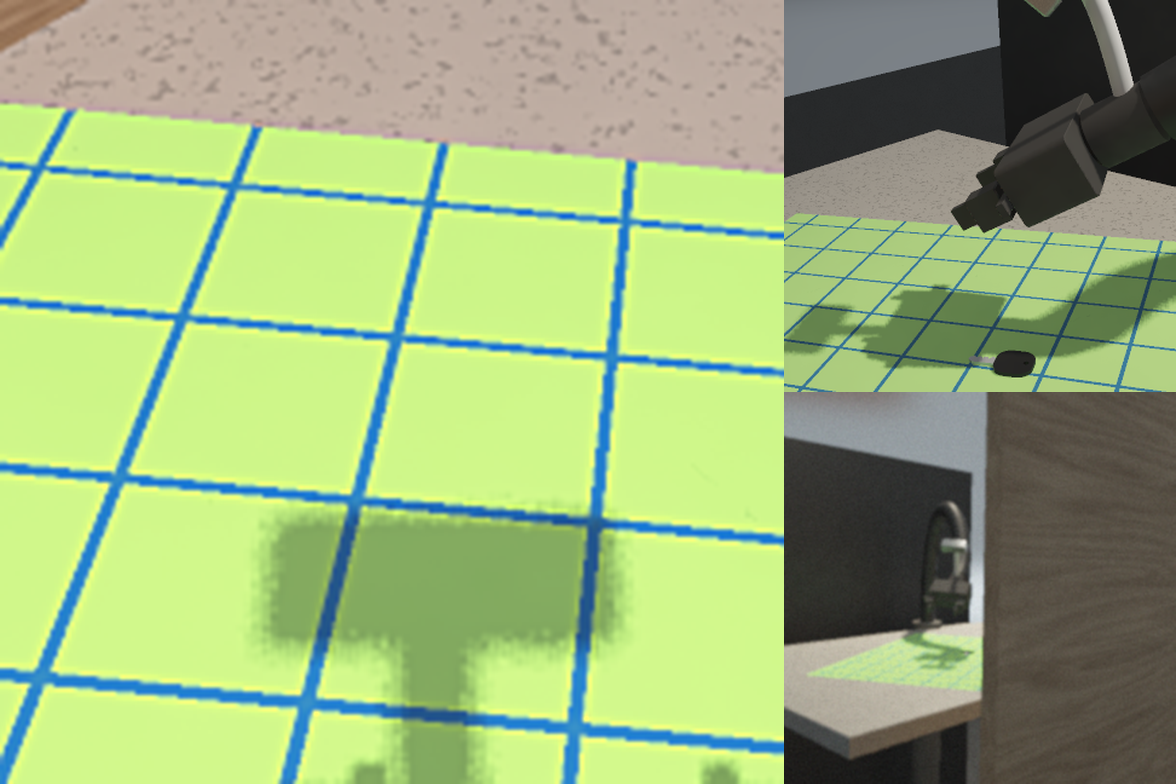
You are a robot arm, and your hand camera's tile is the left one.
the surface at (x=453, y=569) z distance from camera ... 303 mm
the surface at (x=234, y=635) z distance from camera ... 294 mm
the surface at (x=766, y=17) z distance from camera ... 449 mm
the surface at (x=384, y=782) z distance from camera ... 269 mm
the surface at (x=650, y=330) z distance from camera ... 351 mm
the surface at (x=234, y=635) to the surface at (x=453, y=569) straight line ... 46 mm
